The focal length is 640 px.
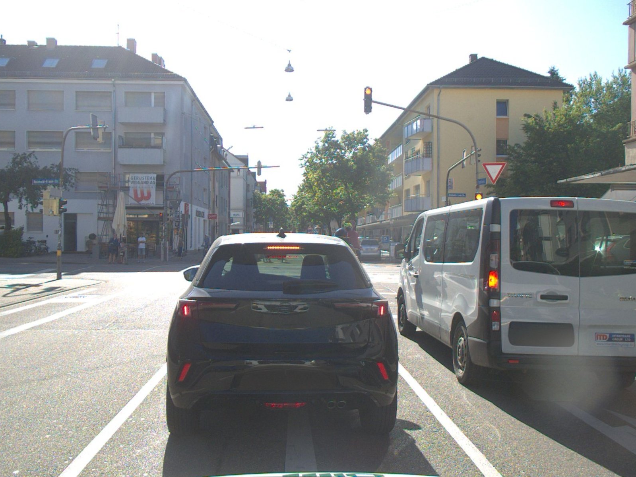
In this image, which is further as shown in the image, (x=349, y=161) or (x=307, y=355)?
(x=349, y=161)

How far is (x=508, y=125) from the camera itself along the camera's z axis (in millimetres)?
47668

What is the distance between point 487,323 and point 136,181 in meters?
40.4

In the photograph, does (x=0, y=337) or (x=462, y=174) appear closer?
(x=0, y=337)

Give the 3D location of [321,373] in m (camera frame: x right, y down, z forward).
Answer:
(0.02, 0.88, 4.43)

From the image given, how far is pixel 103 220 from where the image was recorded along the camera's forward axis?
151 feet

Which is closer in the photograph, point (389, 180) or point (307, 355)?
point (307, 355)

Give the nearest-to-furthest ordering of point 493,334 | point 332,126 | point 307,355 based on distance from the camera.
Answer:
point 307,355 → point 493,334 → point 332,126

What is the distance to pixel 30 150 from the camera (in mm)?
46146

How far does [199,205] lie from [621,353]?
170 ft

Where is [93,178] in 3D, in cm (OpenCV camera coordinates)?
(-1641, -421, 4641)

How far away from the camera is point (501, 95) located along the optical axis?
47.6 m

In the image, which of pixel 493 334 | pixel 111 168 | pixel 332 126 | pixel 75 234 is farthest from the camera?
pixel 332 126

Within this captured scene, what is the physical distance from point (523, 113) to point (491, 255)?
1745 inches

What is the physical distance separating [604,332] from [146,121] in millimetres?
42430

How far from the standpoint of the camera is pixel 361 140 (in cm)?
5721

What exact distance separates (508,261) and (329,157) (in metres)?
49.1

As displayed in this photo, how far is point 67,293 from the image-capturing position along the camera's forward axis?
57.1 feet

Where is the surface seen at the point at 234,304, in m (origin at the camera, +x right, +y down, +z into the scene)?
(-0.58, 0.44, 4.48)

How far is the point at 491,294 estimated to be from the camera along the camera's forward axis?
20.8 ft

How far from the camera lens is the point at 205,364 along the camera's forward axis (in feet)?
14.9

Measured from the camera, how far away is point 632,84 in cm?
1570

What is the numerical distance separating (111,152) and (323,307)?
4476cm
